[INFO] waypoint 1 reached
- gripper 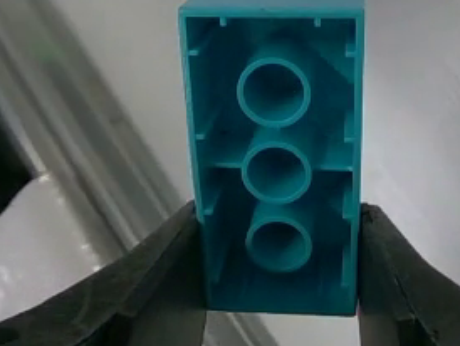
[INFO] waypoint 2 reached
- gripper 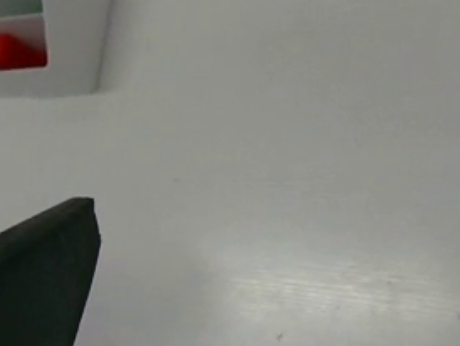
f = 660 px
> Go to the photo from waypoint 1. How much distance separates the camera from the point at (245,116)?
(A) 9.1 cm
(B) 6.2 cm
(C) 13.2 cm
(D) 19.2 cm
C
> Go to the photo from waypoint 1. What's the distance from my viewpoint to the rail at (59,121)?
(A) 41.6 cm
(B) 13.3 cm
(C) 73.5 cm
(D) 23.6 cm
A
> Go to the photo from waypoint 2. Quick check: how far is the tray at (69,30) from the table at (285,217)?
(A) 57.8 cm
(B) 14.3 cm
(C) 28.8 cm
C
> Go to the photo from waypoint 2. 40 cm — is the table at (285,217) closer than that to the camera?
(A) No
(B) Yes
A
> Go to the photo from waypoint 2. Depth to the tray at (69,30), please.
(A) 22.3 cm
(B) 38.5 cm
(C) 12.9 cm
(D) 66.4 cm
D
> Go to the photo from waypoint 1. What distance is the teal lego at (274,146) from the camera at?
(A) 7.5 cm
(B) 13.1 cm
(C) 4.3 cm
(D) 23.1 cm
B
